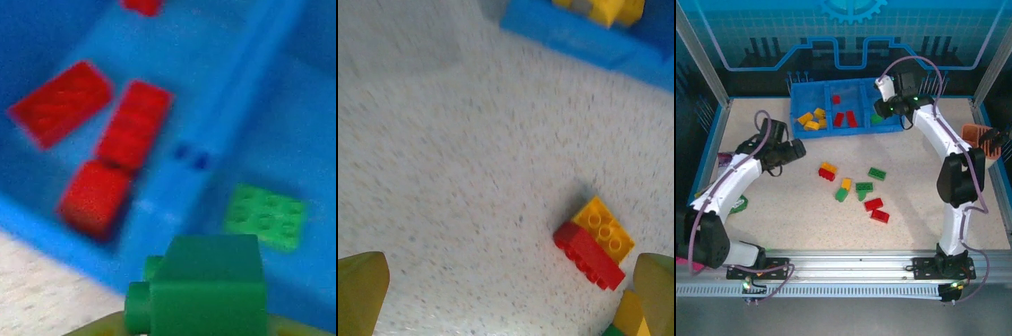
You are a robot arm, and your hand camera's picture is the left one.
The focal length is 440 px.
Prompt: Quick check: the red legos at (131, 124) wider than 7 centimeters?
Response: nope

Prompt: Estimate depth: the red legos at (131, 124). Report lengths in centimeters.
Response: 30.2 centimeters

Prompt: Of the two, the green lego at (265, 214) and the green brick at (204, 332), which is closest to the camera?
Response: the green brick

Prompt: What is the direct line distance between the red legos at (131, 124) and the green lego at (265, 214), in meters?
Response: 0.107 meters

